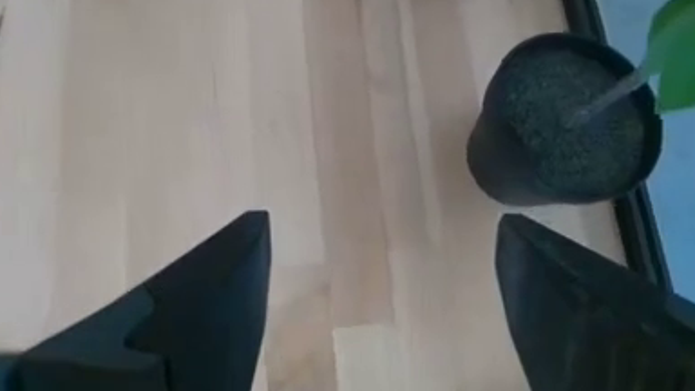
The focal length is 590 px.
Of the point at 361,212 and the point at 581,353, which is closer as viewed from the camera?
the point at 581,353

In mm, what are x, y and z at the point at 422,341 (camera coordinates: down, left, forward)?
(103, -54, 431)

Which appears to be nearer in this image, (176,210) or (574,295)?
(574,295)

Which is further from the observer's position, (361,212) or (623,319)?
(361,212)

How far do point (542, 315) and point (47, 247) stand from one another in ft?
1.29

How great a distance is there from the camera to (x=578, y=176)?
391mm

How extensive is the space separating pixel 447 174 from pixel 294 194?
0.12 meters

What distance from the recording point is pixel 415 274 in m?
0.44

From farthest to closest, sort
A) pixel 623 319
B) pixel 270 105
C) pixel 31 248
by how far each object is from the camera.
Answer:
pixel 270 105
pixel 31 248
pixel 623 319

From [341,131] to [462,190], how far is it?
0.11m

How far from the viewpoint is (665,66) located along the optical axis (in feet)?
0.49

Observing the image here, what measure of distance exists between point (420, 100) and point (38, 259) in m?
0.31

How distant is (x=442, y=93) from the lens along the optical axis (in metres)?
0.49

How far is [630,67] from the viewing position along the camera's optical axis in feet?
1.34

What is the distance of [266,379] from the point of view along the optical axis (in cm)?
40.7

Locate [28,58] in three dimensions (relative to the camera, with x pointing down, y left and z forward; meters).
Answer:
(-0.104, 0.243, 0.436)

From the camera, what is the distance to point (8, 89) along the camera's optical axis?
0.43 metres

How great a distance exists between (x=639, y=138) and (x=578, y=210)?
0.297 ft

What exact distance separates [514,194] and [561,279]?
0.36 meters

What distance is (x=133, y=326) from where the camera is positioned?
0.217 feet

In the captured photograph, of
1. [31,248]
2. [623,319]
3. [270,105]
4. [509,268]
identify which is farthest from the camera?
[270,105]

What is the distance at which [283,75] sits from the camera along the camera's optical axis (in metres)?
0.47

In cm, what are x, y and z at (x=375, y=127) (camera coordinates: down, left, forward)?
(-5.4, -2.2, 46.8)
